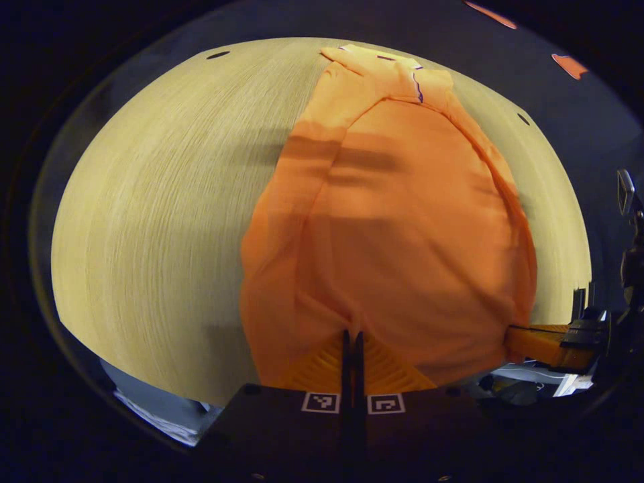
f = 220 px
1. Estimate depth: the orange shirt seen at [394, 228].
Looks like 16.7cm.
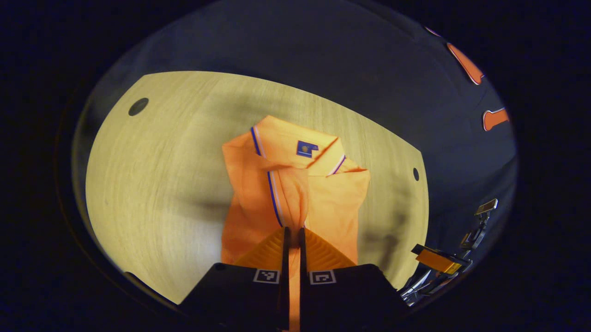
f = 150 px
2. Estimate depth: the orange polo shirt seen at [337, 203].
Looks like 23.1cm.
